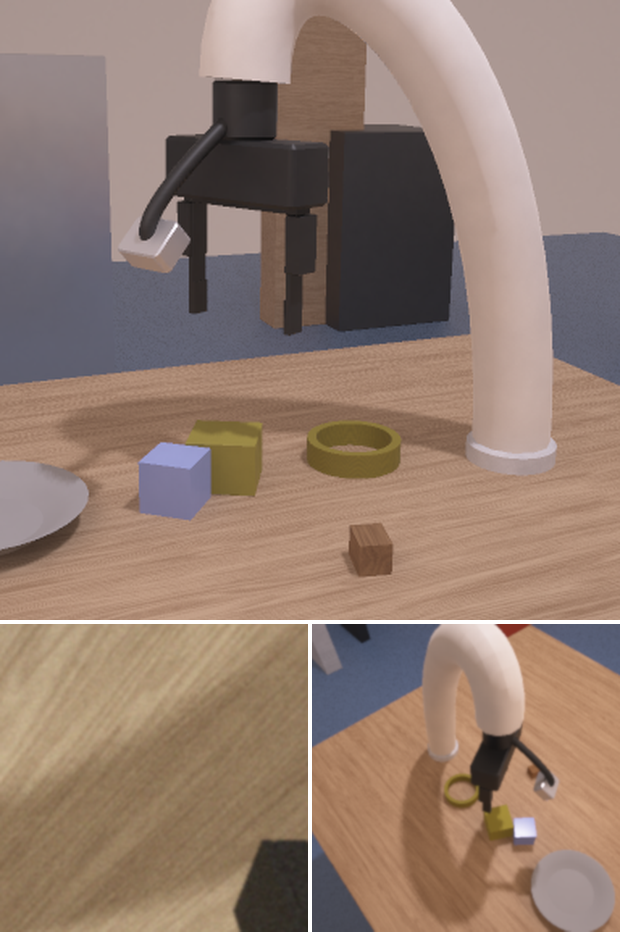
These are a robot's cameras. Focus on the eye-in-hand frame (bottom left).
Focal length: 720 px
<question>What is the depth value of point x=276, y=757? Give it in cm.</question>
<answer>Close to 32.5 centimetres.</answer>
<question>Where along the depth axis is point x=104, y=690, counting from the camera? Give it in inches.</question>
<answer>11.2 inches.</answer>
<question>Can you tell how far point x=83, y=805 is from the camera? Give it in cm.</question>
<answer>Point x=83, y=805 sits about 32.4 centimetres away.</answer>
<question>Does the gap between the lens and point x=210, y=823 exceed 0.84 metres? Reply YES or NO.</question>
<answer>NO</answer>
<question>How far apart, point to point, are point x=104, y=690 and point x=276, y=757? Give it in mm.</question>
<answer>It's about 84 millimetres.</answer>
